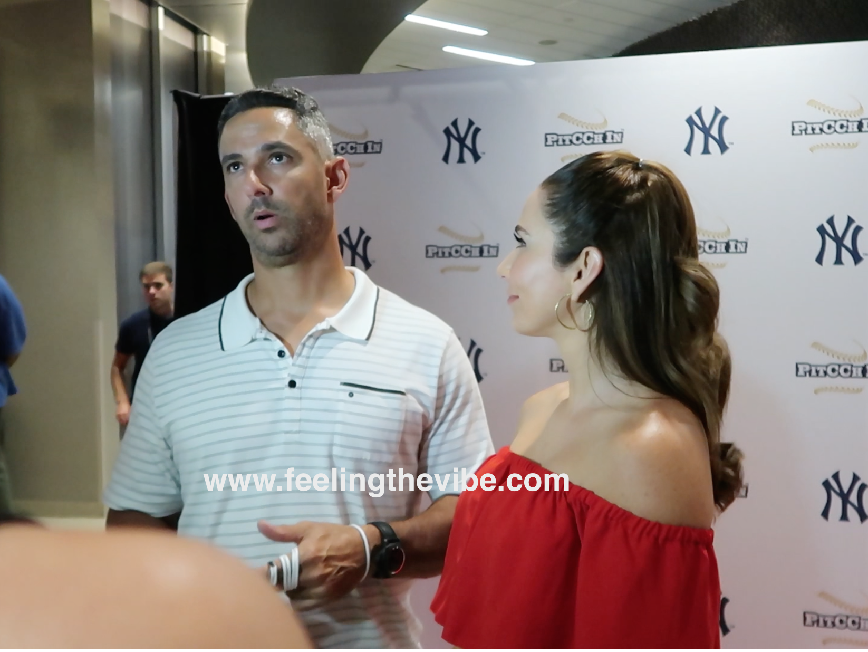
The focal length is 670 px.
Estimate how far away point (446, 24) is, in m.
2.637
